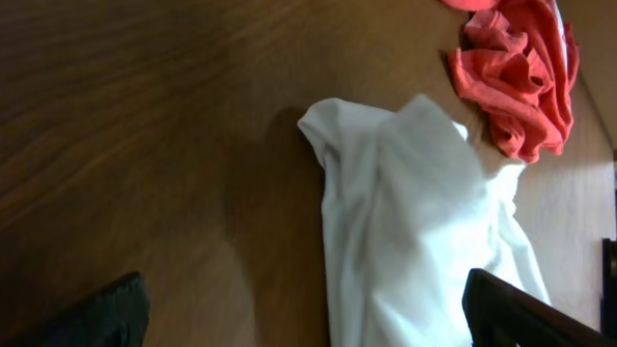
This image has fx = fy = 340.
Camera-to-point column 551, row 327 range? -> 2.5 inches.
Assess if point column 402, row 180 is at a larger distance from the camera than point column 24, row 150. Return a boolean. -> True
camera to point column 30, row 246 distance pls -> 4.0 inches.
At what distance from the camera does point column 89, row 84 appear? -> 4.7 inches.
What's the distance to point column 339, row 56 from the camera position? -> 8.2 inches.
